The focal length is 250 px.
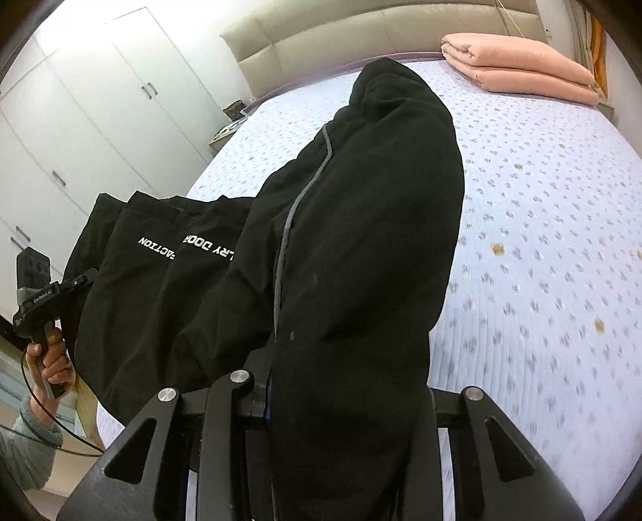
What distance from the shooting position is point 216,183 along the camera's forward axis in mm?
693

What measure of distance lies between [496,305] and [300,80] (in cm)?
130.9

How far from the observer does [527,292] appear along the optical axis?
210 mm

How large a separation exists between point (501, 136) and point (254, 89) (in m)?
1.306

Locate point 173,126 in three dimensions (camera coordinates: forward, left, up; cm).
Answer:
(118.4, 92.4, 89.6)

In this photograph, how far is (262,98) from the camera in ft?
3.636

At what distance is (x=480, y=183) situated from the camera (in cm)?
31.8

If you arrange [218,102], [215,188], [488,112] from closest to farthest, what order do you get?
[488,112] → [215,188] → [218,102]

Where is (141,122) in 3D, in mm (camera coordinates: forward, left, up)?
(977, 1044, 847)

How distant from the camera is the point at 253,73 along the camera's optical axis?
103.5 centimetres

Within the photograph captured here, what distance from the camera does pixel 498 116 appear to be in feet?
1.277

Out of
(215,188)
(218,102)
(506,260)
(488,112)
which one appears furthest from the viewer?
(218,102)

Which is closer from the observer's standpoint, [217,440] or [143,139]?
[217,440]

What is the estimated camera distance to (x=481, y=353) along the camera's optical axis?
20.4cm

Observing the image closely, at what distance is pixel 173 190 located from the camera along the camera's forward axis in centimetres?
126.3

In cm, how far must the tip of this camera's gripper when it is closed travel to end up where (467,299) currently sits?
20.2

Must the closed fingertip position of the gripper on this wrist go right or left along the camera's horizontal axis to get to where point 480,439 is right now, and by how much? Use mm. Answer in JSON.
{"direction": "right", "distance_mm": 42}

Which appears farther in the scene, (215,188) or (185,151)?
(185,151)

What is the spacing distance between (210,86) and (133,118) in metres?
0.657

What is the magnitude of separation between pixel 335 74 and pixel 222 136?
2.763 ft

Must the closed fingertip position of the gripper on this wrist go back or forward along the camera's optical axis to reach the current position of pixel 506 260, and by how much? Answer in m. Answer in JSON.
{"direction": "forward", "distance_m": 0.113}

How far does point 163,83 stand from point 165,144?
0.467m

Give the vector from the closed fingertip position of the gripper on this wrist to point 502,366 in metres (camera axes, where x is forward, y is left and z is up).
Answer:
(0.056, -0.186, -0.065)

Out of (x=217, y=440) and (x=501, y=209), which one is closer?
(x=217, y=440)

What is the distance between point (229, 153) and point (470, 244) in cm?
85.0

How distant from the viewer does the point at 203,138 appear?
4.583ft

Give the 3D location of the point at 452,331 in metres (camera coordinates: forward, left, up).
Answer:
(0.233, -0.144, -0.070)
